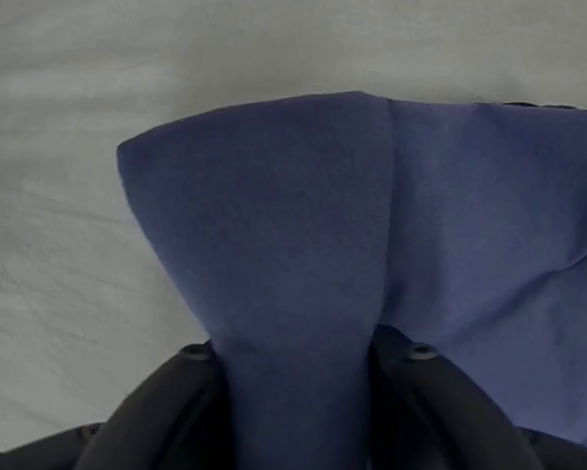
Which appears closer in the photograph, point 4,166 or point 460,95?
point 460,95

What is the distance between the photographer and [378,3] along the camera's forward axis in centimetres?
21.3

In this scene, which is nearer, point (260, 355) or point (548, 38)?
point (260, 355)

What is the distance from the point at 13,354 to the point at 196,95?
0.679 feet

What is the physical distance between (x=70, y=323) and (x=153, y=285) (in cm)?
6.2

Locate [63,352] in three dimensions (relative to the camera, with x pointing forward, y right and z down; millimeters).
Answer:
(206, -136, 76)

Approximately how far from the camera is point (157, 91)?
0.713 feet

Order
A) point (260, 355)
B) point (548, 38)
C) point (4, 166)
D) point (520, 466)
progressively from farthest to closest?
point (4, 166) → point (548, 38) → point (260, 355) → point (520, 466)

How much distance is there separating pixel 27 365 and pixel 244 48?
244 millimetres

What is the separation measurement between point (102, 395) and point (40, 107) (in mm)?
189

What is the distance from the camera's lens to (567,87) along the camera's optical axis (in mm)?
194

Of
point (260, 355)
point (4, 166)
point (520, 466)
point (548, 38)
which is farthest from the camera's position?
point (4, 166)

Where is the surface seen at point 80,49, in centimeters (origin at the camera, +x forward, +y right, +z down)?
(22.6, -15.2, -12.2)

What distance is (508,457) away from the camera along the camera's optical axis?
0.055 meters

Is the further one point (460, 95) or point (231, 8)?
point (231, 8)

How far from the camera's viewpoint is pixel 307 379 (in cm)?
10.0

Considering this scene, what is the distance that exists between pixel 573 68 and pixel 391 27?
127 mm

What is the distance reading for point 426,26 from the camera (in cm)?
20.8

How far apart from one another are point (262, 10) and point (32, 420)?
30.7 centimetres

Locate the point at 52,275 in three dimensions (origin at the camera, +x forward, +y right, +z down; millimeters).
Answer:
(211, -145, 30)

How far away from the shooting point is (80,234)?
8.32 inches

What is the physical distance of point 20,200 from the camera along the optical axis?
218 millimetres

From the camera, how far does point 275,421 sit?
0.097 meters
